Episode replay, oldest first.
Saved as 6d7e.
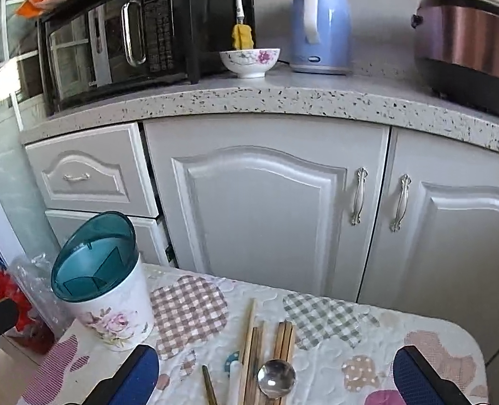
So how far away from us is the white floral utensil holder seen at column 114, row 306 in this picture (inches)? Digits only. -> 11.2
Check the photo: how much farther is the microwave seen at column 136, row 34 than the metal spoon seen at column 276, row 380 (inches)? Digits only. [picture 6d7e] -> 10.9
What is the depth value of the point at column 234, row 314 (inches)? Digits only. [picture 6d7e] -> 14.6
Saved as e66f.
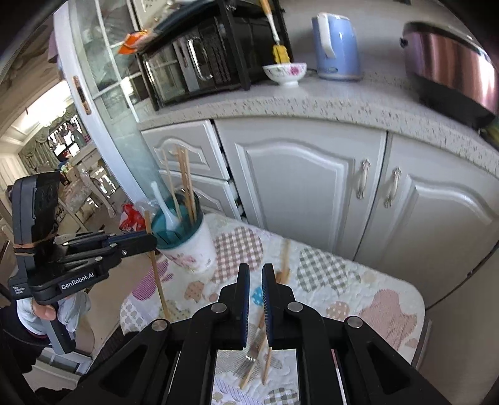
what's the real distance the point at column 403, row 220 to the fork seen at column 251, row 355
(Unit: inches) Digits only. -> 17.8
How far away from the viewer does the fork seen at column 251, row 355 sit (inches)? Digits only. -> 10.4
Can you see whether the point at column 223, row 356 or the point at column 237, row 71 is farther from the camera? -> point at column 237, row 71
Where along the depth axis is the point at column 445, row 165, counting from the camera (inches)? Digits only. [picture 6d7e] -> 15.2
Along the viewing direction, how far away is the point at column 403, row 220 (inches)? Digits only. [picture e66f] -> 14.5
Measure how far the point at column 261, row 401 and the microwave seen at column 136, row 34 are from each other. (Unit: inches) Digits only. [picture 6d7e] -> 27.3
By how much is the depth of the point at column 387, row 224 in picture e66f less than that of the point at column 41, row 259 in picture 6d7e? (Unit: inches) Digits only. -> 8.5
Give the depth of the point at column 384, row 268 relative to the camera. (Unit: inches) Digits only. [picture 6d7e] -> 20.5
